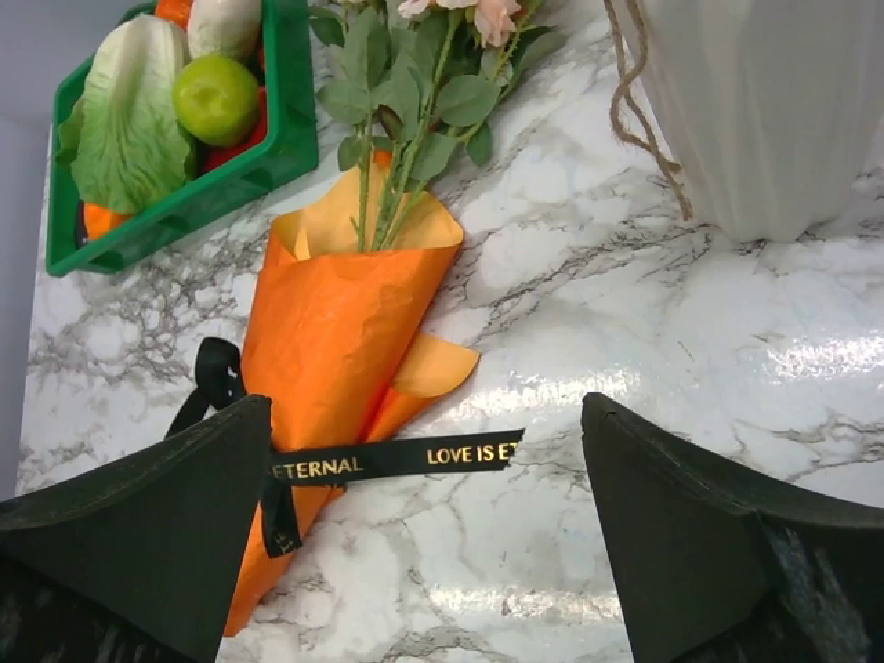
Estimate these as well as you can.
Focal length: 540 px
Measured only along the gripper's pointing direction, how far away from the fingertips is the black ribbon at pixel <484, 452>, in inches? approx. 3.5 in
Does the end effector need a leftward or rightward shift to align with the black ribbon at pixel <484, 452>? right
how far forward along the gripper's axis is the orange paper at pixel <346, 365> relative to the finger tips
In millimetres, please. approx. 142 mm
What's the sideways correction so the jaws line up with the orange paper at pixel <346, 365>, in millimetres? 61 mm to the left
